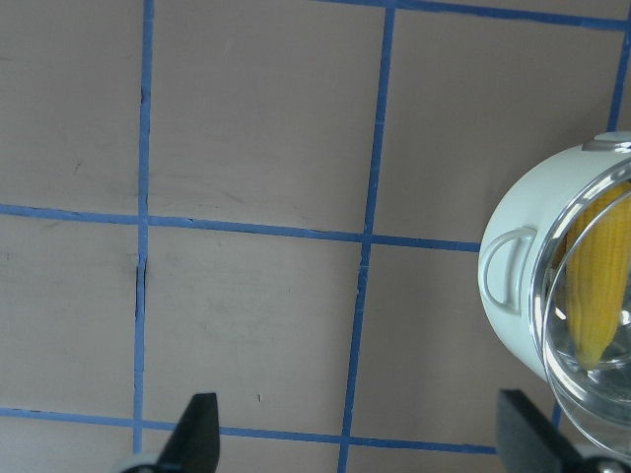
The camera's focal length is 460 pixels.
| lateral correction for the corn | 23.5 cm right |
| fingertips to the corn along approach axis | 24.5 cm |
